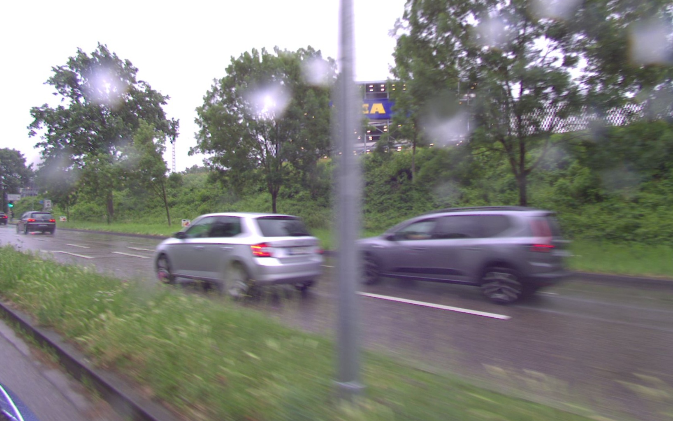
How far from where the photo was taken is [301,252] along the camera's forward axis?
20.2ft

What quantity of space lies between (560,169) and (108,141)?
4924cm

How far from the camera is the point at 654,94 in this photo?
59.4ft

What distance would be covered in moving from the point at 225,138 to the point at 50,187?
38.4 m

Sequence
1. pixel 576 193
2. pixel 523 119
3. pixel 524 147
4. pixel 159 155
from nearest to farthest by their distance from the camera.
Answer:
pixel 523 119 < pixel 524 147 < pixel 576 193 < pixel 159 155

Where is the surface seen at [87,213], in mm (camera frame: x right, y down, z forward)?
(-35699, 451, 59005)

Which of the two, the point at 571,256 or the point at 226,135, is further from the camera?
the point at 226,135

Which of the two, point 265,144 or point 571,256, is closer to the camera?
point 571,256

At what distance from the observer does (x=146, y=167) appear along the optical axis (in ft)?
112

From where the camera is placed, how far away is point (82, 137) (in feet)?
168

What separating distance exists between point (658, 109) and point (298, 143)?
58.6ft

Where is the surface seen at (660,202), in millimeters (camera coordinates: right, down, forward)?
(13551, -327, 17116)

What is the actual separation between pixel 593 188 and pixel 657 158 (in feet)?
23.6

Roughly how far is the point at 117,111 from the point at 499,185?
149ft

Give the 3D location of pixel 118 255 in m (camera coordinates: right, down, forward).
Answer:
(-7.98, 1.61, 15.09)

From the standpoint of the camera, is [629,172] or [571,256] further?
[629,172]

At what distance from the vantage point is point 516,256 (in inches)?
267

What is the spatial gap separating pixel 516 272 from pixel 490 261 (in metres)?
0.45

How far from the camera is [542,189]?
842 inches

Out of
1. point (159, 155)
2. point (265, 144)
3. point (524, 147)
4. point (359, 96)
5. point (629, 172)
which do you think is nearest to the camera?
point (359, 96)

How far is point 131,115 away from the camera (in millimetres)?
50624

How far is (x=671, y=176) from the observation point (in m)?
18.1

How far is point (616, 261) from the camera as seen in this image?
5.89m
